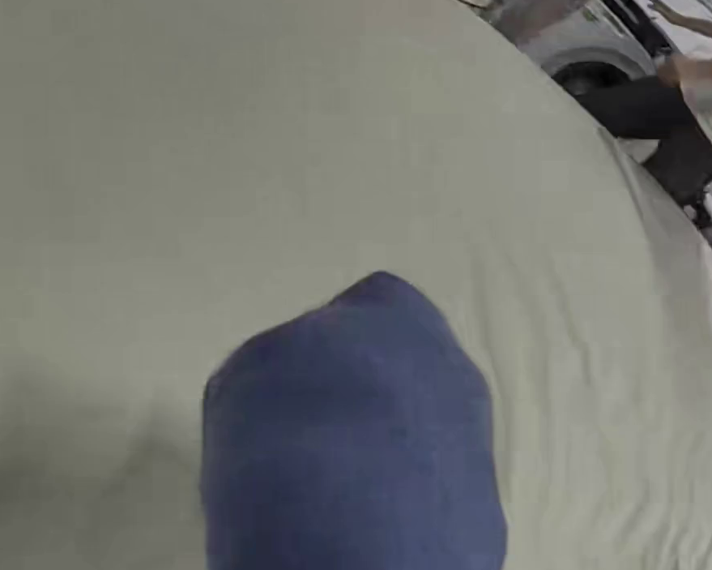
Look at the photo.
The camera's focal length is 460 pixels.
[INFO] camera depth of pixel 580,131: 0.836 m
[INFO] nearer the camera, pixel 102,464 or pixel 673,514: pixel 102,464
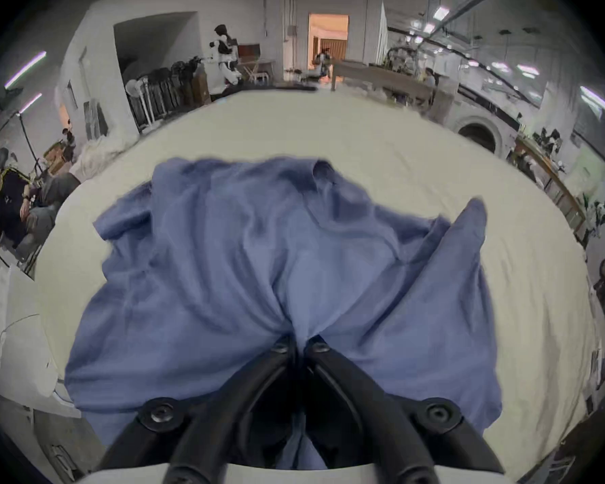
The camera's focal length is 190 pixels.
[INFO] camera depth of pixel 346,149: 0.295 m
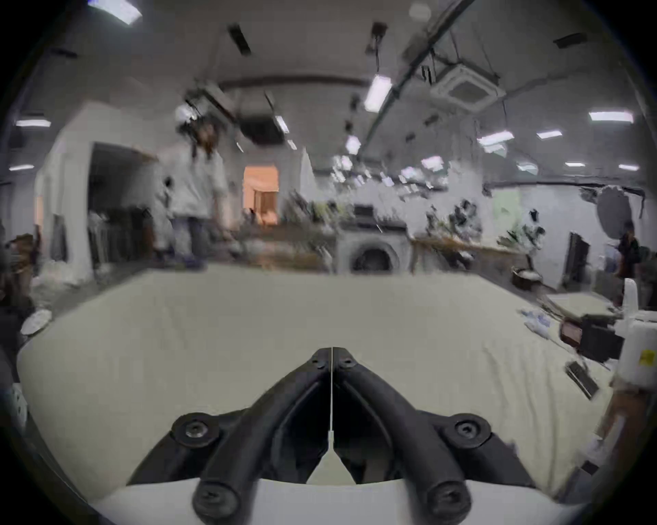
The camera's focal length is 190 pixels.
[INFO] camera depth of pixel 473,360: 0.370 m
